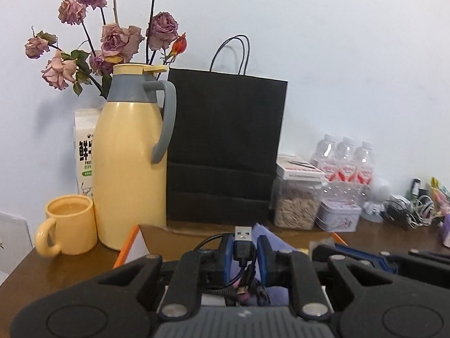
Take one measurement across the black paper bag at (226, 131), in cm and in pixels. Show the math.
Actual size ≈ 33.0 cm
Edge pixels: (225, 224), (227, 73)
Apparent size = sqrt((227 - 225)^2 + (224 - 73)^2) = 151 px
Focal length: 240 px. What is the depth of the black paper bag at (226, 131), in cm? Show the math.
Distance = focal length * actual size / apparent size = 240 * 33.0 / 151 = 52.5 cm
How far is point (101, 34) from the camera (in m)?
0.47
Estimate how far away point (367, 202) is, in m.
0.68
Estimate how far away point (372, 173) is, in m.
0.63
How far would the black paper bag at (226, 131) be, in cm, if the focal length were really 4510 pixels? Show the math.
Distance = focal length * actual size / apparent size = 4510 * 33.0 / 151 = 985.6 cm
